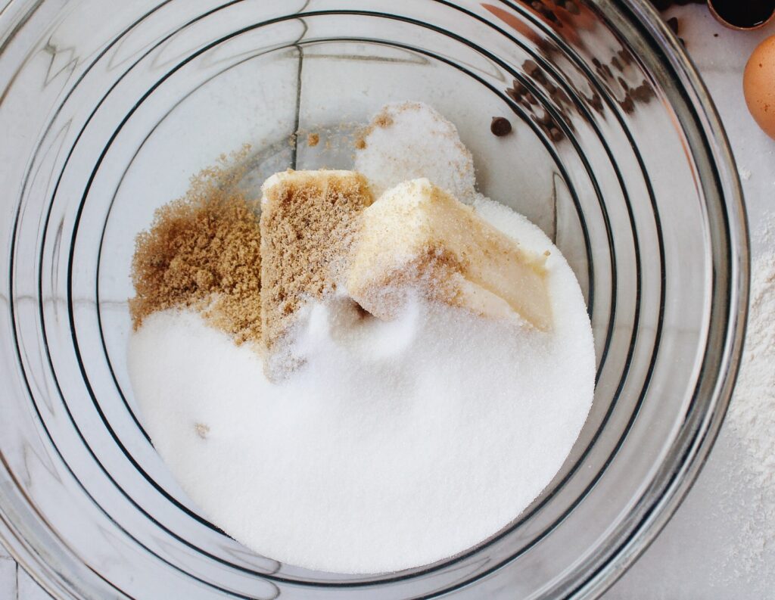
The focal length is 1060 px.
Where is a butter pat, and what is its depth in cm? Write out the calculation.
Position in the image: (444, 258)
Edge pixels: (360, 233), (548, 290)
Size in pixels = √((548 − 360)² + (290 − 233)²) = 196 px
True size ≈ 6.7 cm
Distance from the camera = focal length × true size ÷ size in pixels = 1060 × 6.7 ÷ 196 = 36.2 cm
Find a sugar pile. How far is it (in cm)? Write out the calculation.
Position in the image: (373, 419)
Edge pixels: (160, 450), (593, 380)
Size in pixels = √((593 − 160)² + (450 − 380)²) = 439 px
True size ≈ 15.5 cm
Distance from the camera = focal length × true size ÷ size in pixels = 1060 × 15.5 ÷ 439 = 37.4 cm
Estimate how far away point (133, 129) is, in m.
0.421
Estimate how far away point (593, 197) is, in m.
0.411
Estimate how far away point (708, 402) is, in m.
0.364
